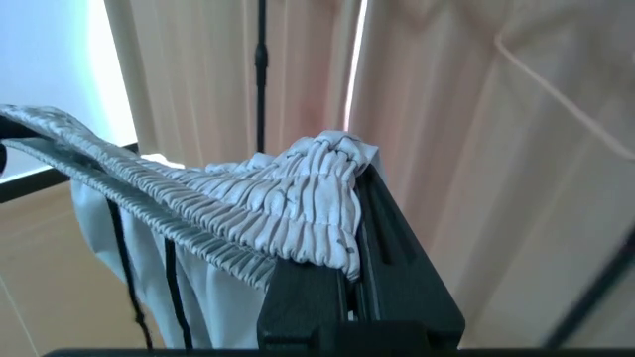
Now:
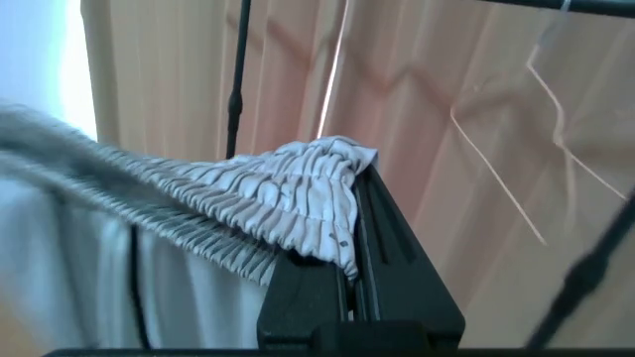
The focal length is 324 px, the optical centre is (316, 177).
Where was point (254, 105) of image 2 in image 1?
[281, 63]
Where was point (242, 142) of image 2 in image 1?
[273, 103]
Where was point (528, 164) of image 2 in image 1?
[593, 87]
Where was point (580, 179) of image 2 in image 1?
out of view
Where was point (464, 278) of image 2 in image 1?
[518, 221]
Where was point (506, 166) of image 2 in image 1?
[566, 93]
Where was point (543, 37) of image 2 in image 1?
out of view
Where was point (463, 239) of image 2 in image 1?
[517, 180]
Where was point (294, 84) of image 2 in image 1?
[320, 35]
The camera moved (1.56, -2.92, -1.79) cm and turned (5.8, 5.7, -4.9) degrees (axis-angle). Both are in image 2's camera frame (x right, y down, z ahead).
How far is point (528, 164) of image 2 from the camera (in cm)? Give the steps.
Match in image 1: (593, 87)
Lens distortion: small
With the camera's turn undone = (593, 87) rotated by (-5.8, -5.7, 4.9) degrees = (542, 147)
Shift in y = 147 - 164 = -17 px
Pixels from centre = 147 - 177 = -30 px
Depth = (focal length * move down - pixels from centre * move ahead) / shift = (324 * (-2.92) - (-30) * (-1.79)) / (-17) = (-946.08 - 53.7) / (-17) = -999.78 / (-17) = 58.8 cm
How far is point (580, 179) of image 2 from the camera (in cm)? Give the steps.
Match in image 1: out of view, so can't triangulate
Depth ≈ 55.6 cm
